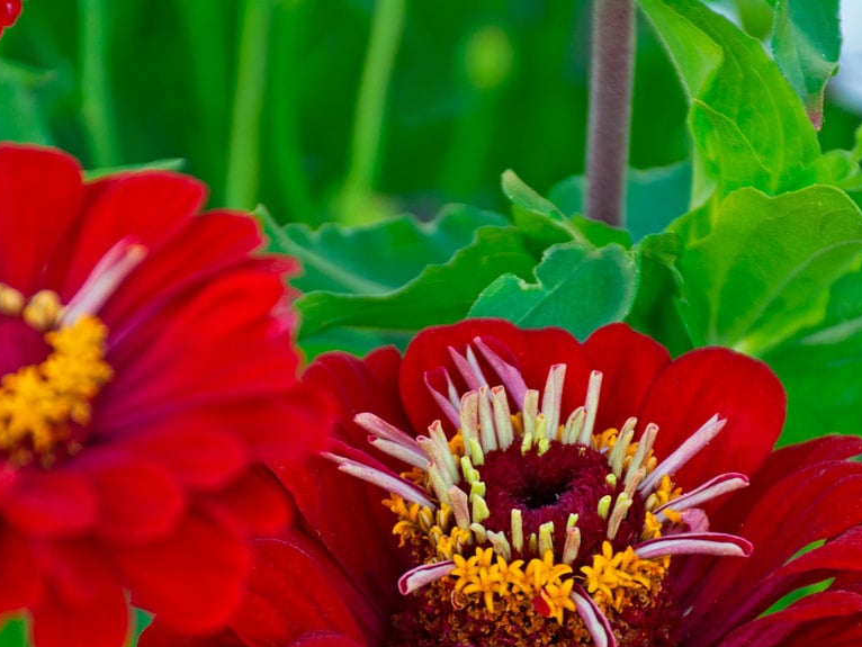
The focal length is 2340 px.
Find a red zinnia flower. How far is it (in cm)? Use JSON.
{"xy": [564, 608], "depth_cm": 21.5}
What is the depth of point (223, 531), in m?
0.17
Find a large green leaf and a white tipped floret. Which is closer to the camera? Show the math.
Large green leaf: pixel (777, 263), depth ≈ 23.5 cm
White tipped floret: pixel (693, 545), depth ≈ 21.1 cm
Compare the depths: 21.1 < 23.5
Closer to the camera: white tipped floret
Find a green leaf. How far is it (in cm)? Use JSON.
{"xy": [400, 269], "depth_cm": 27.1}
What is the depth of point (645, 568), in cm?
22.0
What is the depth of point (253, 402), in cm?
16.9
